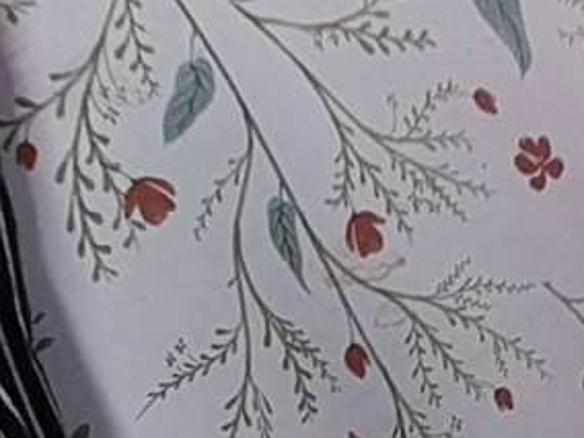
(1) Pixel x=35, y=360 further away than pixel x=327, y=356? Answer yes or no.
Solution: no
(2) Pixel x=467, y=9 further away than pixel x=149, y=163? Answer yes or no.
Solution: yes
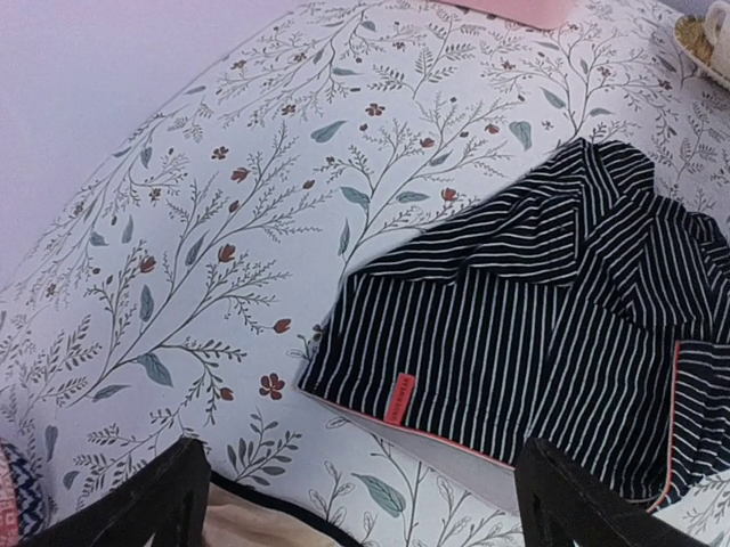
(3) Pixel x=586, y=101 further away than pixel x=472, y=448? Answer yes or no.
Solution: yes
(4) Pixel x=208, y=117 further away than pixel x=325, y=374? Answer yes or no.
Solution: yes
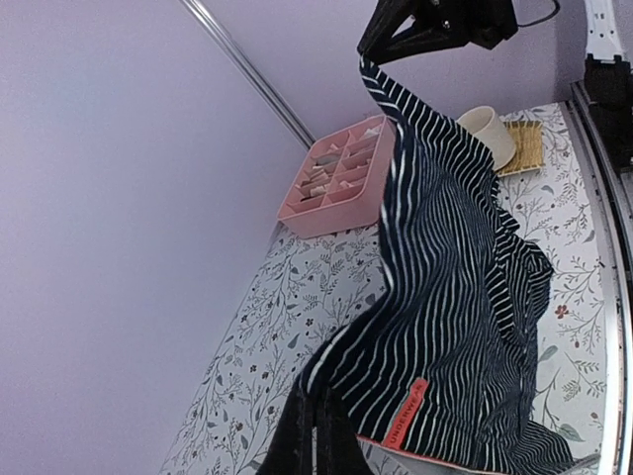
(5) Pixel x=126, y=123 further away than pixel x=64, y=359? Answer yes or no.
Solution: yes
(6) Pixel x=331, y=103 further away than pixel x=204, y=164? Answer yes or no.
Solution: yes
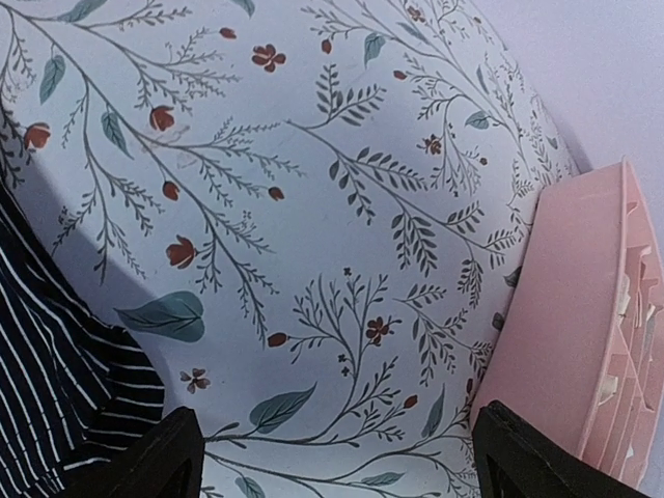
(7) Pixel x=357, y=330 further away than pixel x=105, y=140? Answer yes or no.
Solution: yes
